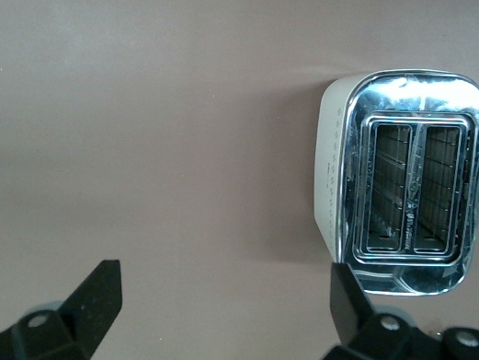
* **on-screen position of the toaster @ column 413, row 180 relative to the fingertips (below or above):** above
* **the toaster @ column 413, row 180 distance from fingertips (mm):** 288
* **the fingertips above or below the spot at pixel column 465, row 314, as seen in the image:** above
